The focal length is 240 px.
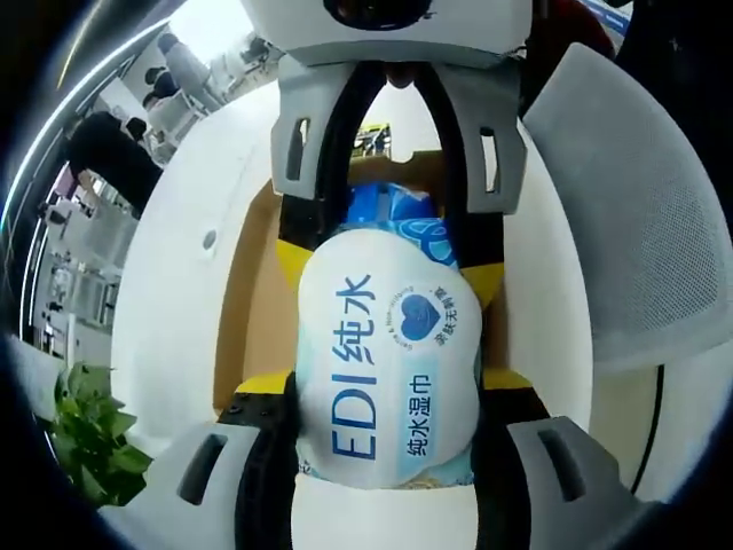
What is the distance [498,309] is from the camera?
241 millimetres

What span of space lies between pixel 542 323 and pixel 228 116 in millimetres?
1026

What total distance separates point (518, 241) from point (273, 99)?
2.488 ft

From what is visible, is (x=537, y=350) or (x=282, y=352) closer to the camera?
(x=537, y=350)

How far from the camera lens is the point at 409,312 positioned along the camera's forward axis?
0.087m

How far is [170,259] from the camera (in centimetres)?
40.9

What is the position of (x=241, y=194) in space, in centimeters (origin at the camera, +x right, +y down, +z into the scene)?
(-26.7, -14.0, 41.0)

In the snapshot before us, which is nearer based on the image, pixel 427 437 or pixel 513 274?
pixel 427 437

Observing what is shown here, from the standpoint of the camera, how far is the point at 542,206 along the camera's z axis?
26.9 cm

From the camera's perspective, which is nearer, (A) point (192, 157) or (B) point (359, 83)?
(B) point (359, 83)

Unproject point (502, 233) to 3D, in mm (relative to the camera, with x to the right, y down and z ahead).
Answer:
(51, -13, 88)

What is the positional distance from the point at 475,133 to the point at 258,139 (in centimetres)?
57.9

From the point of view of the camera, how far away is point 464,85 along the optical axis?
6.5cm

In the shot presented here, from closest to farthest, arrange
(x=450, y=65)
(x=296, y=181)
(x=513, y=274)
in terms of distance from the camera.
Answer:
(x=450, y=65)
(x=296, y=181)
(x=513, y=274)

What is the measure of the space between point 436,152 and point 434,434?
23.9 cm

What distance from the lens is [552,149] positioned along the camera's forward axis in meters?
0.285

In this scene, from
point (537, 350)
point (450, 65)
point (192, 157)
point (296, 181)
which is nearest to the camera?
point (450, 65)

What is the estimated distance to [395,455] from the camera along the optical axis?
0.068 meters

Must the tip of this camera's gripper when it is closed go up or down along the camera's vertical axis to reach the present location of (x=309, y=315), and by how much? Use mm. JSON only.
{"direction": "up", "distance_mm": 30}

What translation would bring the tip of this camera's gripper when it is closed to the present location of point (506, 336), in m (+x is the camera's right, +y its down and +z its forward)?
(0.144, 0.026, 0.104)

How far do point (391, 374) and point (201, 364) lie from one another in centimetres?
38.4

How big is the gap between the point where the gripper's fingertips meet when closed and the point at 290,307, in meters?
0.187

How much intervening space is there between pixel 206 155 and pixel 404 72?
74.5 centimetres

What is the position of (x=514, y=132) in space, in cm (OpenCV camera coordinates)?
(5.1, -4.9, 6.9)

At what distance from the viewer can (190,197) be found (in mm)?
475

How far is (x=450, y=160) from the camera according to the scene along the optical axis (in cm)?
8.5

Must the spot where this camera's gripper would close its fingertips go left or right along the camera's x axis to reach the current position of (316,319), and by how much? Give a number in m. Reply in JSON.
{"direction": "left", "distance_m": 0.021}
